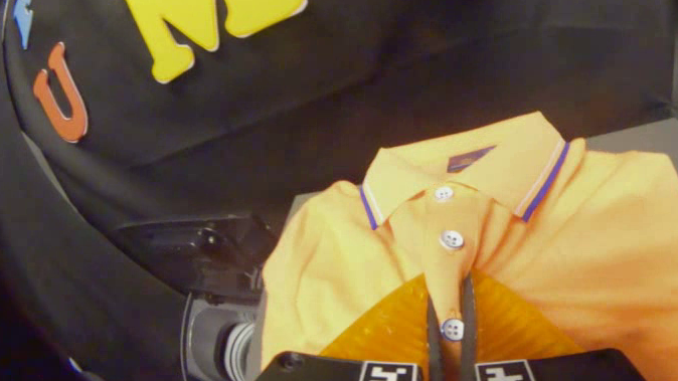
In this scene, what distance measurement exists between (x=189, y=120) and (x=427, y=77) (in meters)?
0.53

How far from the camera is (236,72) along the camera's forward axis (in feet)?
1.86

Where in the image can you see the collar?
(467, 177)

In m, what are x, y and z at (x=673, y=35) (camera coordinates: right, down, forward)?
(0.535, -0.292, 0.253)

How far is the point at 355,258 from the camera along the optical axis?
0.20 meters

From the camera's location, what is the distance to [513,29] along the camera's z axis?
452 mm

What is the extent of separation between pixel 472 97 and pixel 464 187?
50.7cm

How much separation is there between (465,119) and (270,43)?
0.44 m

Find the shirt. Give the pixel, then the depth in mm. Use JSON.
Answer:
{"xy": [608, 262], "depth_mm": 105}

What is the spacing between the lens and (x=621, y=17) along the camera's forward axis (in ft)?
1.01

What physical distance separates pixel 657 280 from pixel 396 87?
575 mm

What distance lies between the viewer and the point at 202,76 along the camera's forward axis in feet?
1.89

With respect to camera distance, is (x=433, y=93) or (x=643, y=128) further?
(x=433, y=93)

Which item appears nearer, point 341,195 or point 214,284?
point 341,195

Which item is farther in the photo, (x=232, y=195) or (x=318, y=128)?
(x=232, y=195)

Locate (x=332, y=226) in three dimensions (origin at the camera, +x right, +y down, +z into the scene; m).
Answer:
(-0.006, 0.031, 0.241)

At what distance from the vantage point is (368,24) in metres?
0.48

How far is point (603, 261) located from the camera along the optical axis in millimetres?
107

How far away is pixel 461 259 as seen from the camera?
13.8 centimetres
